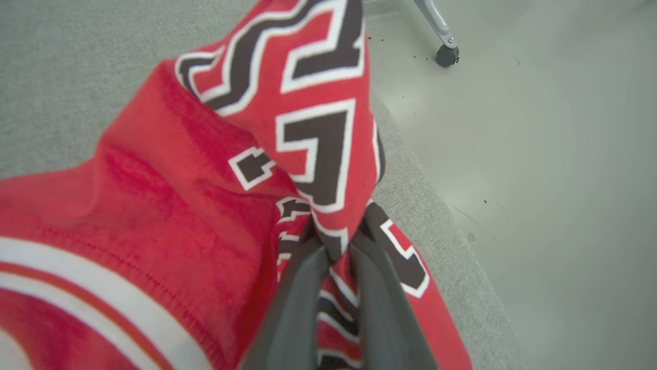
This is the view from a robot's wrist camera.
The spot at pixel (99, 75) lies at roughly 14 cm from the camera.
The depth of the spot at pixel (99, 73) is 14 cm.
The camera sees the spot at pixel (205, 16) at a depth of 18 cm.
